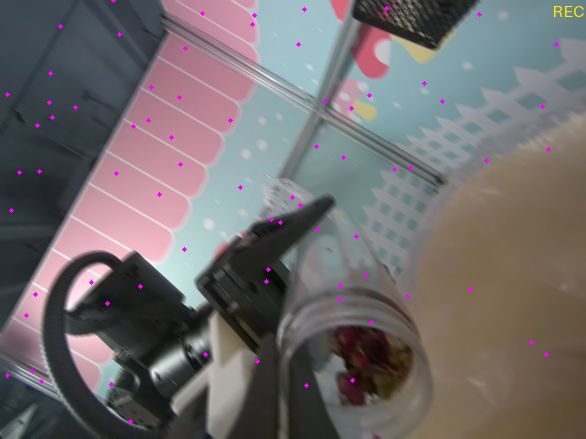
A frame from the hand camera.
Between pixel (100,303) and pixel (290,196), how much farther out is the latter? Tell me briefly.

Just about 0.434 metres.

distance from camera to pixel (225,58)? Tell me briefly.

0.729 metres.

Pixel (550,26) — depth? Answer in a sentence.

That's 0.325 metres.

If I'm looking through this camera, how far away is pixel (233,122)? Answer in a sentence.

That's 0.750 metres.

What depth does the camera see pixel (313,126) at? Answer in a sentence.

The depth is 0.746 metres.

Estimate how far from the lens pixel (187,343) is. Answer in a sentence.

Pixel (187,343) sits about 0.200 metres away.

